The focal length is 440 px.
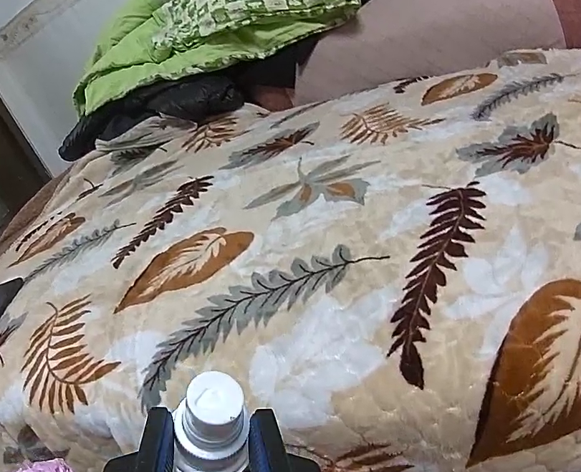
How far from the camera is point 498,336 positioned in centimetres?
27.2

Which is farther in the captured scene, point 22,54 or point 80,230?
point 22,54

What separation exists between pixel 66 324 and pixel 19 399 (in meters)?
0.103

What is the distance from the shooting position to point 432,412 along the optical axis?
265mm

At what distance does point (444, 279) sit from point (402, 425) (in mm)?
114

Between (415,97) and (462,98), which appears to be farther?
(415,97)

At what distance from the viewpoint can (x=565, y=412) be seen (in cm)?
23.8

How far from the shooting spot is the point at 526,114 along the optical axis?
51.9cm

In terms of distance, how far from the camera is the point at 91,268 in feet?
1.754

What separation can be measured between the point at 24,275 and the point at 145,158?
14.47 inches

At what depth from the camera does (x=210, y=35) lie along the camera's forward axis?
0.862 meters

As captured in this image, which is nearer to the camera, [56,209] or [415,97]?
[415,97]

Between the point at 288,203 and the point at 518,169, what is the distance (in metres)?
0.267

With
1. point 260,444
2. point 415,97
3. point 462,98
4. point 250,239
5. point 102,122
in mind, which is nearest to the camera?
point 260,444

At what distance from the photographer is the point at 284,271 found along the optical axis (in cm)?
39.7

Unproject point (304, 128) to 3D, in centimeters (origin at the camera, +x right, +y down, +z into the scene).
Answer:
(2.7, -17.9, 72.1)

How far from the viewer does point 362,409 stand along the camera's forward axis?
281 mm

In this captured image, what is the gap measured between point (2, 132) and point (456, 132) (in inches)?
54.98

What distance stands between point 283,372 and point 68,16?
135.0cm

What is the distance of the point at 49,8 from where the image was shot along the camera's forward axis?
1.134 m

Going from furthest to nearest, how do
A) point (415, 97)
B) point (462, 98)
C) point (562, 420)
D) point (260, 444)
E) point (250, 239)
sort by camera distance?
point (415, 97), point (462, 98), point (250, 239), point (562, 420), point (260, 444)

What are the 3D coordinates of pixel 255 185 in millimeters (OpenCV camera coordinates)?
(-46, -68, 594)

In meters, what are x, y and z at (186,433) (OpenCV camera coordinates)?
(-0.028, 0.055, 0.112)
